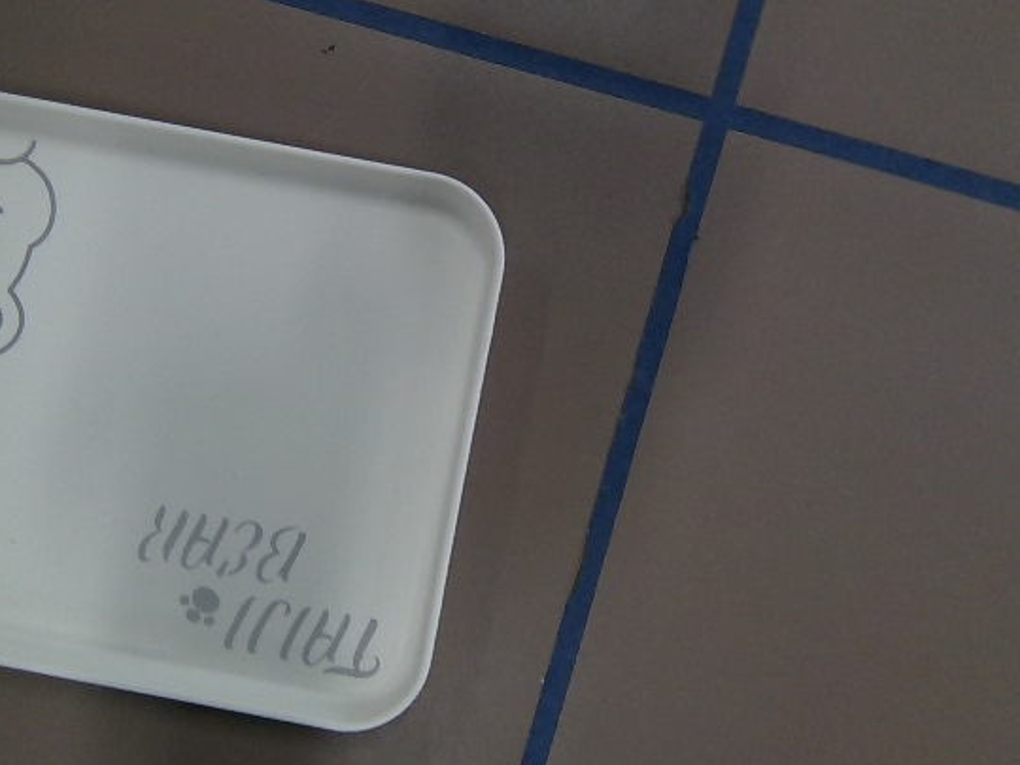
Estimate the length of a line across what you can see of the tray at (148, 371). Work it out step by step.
Real span ≈ 22.6 cm
Edges: (63, 675), (165, 125)
Span in pixels = √((165 - 63)² + (675 - 125)²) = 559 px
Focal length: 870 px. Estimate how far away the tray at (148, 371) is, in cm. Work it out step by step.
Depth = focal length × real span / span in pixels = 870 × 22.6 / 559 = 35.2 cm
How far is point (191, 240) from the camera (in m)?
0.356
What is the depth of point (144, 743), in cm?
35.8
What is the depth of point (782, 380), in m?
0.357
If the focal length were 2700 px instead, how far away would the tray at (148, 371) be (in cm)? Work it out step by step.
Depth = focal length × real span / span in pixels = 2700 × 22.6 / 559 = 109.2 cm
